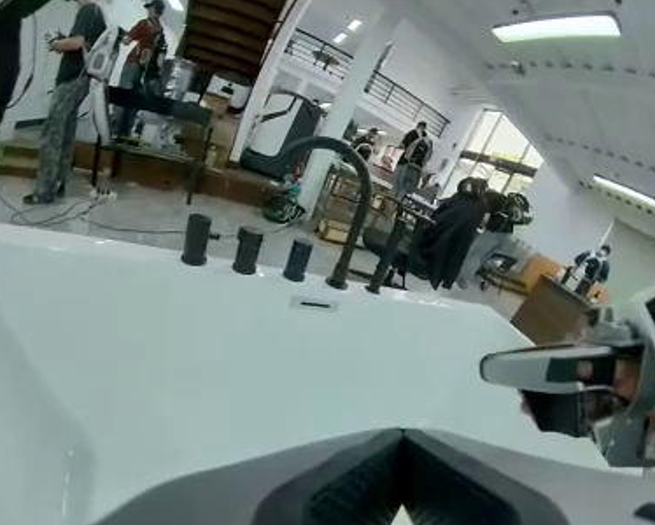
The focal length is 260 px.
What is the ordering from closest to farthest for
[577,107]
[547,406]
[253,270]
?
[547,406], [253,270], [577,107]

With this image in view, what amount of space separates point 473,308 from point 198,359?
750mm

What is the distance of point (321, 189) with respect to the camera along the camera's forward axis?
2.906 metres

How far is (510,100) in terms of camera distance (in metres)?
2.828

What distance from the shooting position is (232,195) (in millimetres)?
2695

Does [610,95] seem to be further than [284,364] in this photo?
Yes

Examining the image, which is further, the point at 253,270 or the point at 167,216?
the point at 167,216

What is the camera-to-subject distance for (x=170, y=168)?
2.384 meters

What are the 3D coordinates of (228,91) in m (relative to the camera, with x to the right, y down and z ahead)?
(-1.215, -1.973, 2.929)

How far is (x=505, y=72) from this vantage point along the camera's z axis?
7.722 ft

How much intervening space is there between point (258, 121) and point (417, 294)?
9.731 feet

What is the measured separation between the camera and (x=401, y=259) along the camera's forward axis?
4.965ft

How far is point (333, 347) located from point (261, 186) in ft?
8.089

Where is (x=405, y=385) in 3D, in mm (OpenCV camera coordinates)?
(205, 341, 655)

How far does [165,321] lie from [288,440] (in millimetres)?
400

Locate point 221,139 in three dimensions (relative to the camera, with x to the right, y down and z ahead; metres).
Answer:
(-1.068, -1.211, 2.584)

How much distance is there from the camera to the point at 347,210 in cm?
273.9

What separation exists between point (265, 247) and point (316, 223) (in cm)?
96.5

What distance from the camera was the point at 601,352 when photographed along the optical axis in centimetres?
11.1

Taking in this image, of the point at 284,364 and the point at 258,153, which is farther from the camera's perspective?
the point at 258,153

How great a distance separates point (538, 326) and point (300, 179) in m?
2.820

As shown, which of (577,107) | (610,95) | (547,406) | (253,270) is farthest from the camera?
(577,107)

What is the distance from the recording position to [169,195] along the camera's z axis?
7.499ft
